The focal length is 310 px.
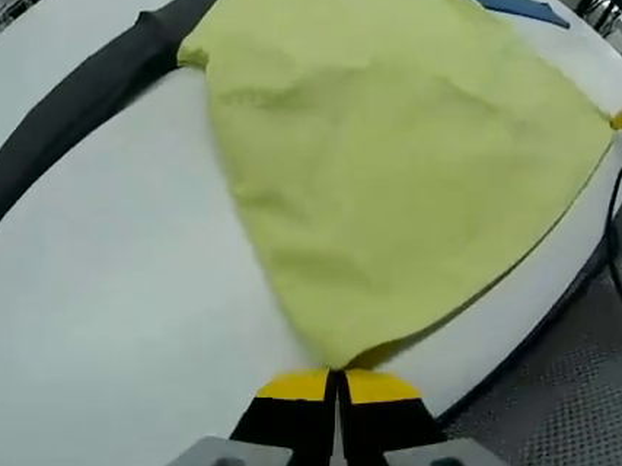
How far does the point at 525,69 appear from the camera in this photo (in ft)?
0.692

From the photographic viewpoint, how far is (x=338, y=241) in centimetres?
13.9

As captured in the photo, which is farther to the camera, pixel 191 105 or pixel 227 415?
pixel 191 105

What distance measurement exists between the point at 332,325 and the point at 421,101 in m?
0.147

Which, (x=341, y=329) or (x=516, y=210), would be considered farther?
(x=516, y=210)

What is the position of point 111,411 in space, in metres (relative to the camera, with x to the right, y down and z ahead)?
(-0.104, 0.089, 0.112)

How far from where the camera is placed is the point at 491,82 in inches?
7.57

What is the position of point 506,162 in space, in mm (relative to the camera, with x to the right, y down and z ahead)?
(122, -46, 162)

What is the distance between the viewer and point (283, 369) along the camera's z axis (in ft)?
0.406

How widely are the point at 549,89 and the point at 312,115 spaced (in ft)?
0.782

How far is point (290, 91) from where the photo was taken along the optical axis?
0.566ft

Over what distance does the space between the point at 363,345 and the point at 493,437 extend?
83mm

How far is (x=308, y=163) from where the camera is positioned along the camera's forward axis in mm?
155

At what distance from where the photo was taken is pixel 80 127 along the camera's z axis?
17.2 centimetres

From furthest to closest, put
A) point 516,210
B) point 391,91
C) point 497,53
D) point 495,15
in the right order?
point 495,15
point 497,53
point 391,91
point 516,210

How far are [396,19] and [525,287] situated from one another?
239mm

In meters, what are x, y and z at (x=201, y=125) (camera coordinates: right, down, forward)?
(-0.069, -0.067, 0.176)

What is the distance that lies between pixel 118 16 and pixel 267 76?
29.3 centimetres

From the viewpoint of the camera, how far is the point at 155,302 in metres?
0.136

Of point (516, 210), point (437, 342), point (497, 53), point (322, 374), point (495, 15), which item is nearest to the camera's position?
point (322, 374)

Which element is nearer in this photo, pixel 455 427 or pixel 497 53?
pixel 455 427

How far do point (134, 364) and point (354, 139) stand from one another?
165 millimetres

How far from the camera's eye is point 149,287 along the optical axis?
0.138 m
